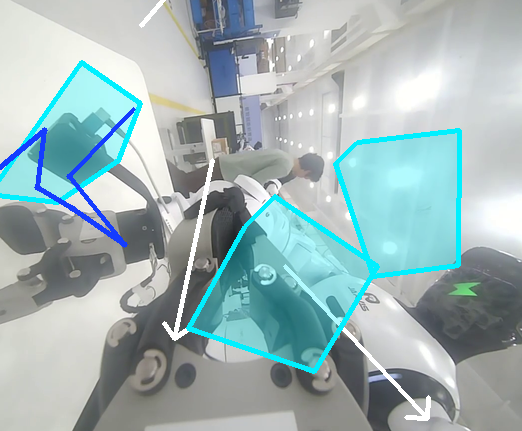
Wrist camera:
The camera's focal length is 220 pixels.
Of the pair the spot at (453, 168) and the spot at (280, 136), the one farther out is the spot at (280, 136).
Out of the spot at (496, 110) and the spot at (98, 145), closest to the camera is the spot at (98, 145).
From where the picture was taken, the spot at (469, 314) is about 0.50 m away.
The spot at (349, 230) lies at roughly 6.19 m from the camera.
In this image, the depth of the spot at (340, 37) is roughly 5.18 m.
